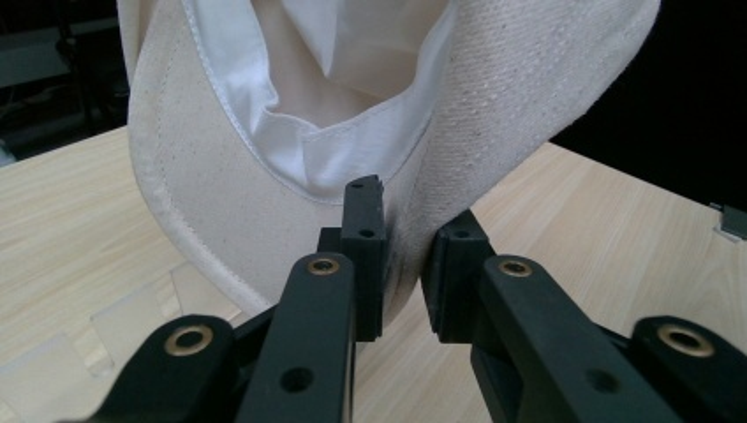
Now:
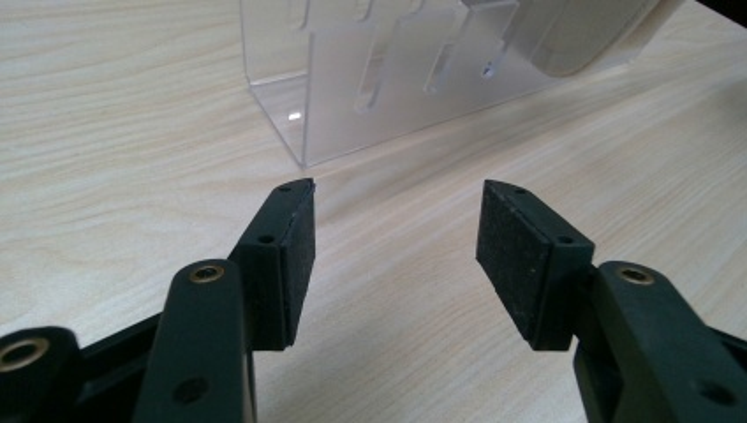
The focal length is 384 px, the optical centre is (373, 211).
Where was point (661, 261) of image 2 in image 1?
out of view
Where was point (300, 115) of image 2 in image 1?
out of view
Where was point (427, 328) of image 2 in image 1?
out of view
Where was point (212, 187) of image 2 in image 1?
out of view
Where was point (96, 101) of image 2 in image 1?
out of view
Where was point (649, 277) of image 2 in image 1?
on the gripper
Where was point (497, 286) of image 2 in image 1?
on the gripper
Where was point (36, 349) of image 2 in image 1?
on the gripper
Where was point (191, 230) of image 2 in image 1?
out of view
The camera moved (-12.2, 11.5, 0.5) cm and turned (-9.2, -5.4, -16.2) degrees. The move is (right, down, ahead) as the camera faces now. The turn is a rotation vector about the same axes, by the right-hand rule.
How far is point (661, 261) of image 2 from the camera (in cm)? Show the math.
In image 1: out of view, so can't triangulate
Estimated depth ≈ 19.1 cm
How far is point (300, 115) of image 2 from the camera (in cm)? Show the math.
In image 1: out of view, so can't triangulate
Estimated depth ≈ 20.3 cm
